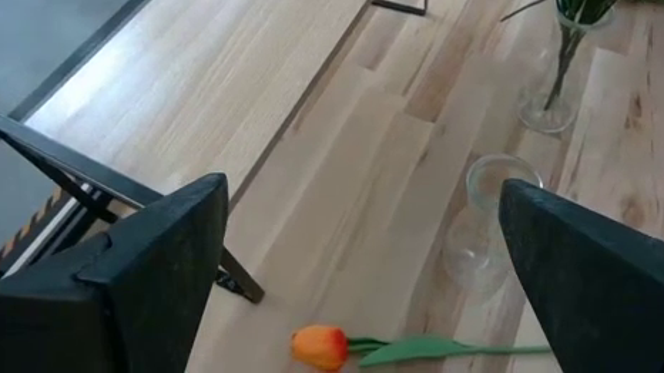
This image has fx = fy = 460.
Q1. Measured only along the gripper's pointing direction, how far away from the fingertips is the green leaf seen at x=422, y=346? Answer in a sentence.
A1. The gripper's remaining advance to be level with the green leaf seen at x=422, y=346 is 7.3 inches.

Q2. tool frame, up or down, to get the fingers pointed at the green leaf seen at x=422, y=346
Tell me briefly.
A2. Move the gripper down.

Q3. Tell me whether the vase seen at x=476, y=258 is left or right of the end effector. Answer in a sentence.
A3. In the photo, the vase seen at x=476, y=258 is found to the right of the gripper.

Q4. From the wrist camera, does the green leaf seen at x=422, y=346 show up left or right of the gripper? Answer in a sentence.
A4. The green leaf seen at x=422, y=346 is positioned to the gripper's right.

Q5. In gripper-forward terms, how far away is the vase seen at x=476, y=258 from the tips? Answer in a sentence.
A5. Only counting the approach direction, the vase seen at x=476, y=258 is forward of the fingertip plane by 9.7 inches.

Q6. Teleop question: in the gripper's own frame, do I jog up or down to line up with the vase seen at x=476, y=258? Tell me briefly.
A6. Move down.

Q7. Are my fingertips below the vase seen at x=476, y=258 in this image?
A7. No.

